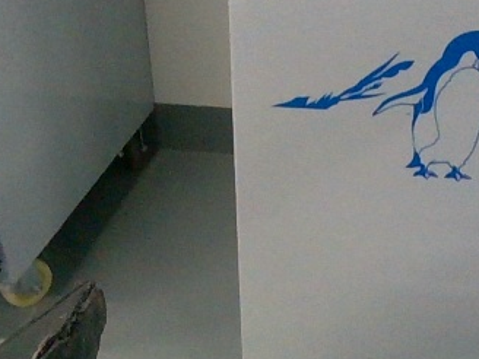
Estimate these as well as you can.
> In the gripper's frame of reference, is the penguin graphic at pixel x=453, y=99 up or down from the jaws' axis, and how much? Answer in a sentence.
In the tool frame, the vertical correction needed to align with the penguin graphic at pixel x=453, y=99 is 89 mm down.
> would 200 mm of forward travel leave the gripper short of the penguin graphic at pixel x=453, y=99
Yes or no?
Yes.
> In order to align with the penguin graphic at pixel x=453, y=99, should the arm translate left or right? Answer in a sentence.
The side of the gripper that the penguin graphic at pixel x=453, y=99 is on is the right.
